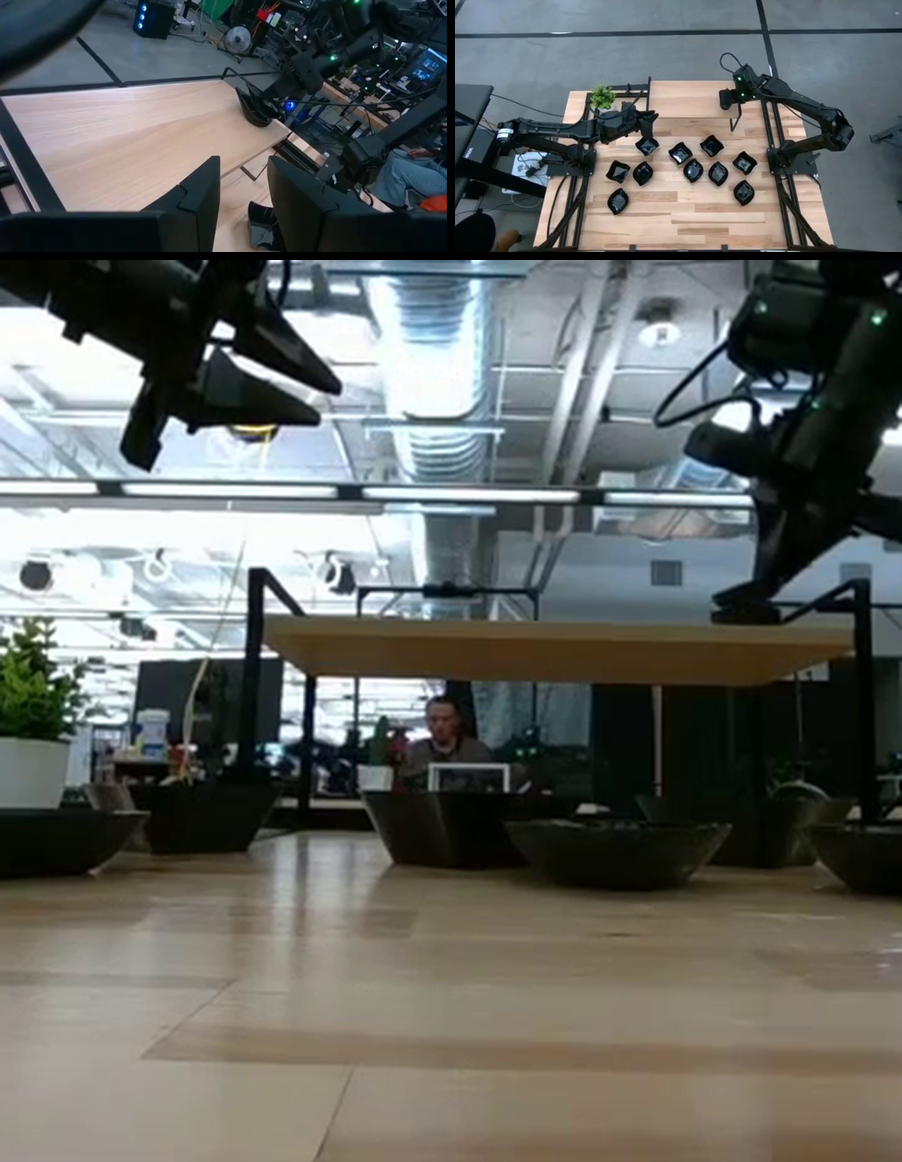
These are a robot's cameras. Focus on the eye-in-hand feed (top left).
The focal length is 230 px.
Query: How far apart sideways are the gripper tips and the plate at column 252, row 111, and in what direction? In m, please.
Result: Right by 0.041 meters.
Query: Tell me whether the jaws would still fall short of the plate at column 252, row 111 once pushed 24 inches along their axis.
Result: No.
